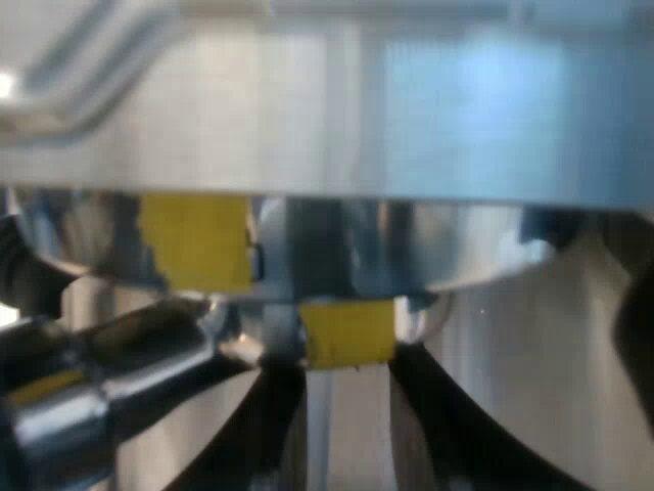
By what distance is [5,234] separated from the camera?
0.173 m

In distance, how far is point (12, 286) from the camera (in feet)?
0.574

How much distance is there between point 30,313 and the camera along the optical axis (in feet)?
0.577

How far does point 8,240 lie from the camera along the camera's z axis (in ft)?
0.567
